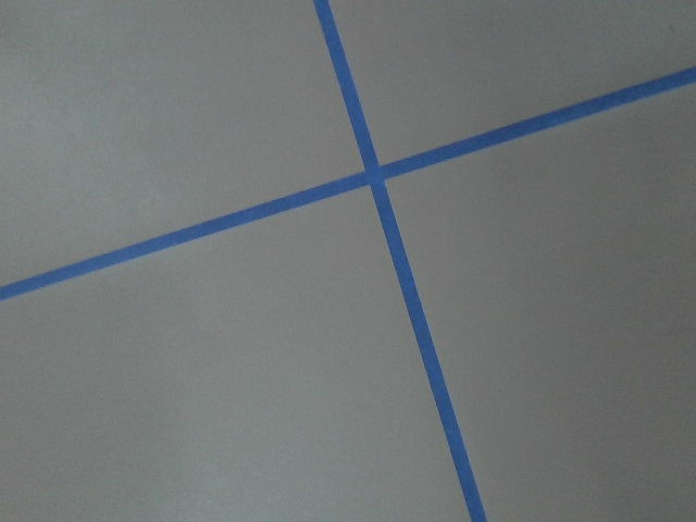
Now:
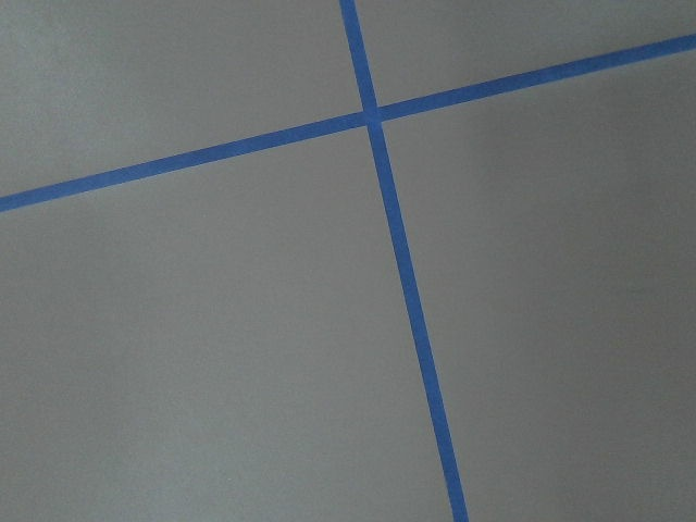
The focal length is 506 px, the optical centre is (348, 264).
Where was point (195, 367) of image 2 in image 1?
[216, 435]
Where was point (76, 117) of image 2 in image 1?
[94, 199]
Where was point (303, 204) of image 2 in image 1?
[313, 268]
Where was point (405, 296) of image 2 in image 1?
[421, 354]
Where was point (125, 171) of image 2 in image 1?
[141, 246]
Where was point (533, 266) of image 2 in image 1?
[553, 317]
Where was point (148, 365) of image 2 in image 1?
[172, 435]
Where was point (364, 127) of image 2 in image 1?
[367, 187]
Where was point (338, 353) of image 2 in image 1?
[357, 416]
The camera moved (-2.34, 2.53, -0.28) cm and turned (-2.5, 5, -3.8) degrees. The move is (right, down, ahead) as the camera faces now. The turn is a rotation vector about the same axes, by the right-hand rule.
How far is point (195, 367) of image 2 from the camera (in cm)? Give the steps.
In image 1: (216, 435)
Lens distortion: small
Without the rotation = (216, 435) rotated by (2.5, -5, 3.8) degrees = (159, 404)
Parallax in y = 404 − 367 = 37 px
Pixels from centre = 404 − 264 = 140 px
Depth = (focal length × move down − pixels from centre × move ahead) / parallax = (506 × 2.53 − 140 × (-0.28)) / 37 = (1280.18 − (-39.2)) / 37 = 1319.38 / 37 = 35.7 cm
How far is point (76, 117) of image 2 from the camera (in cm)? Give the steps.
In image 1: (94, 199)
Lens distortion: small
Without the rotation = (94, 199) rotated by (2.5, -5, 3.8) degrees = (40, 153)
Parallax in x = 40 − 76 = -36 px
Pixels from centre = 40 − 348 = -308 px
Depth = (focal length × move right − pixels from centre × move ahead) / parallax = (506 × (-2.34) − (-308) × (-0.28)) / (-36) = (-1184.04 − 86.24) / (-36) = -1270.28 / (-36) = 35.3 cm
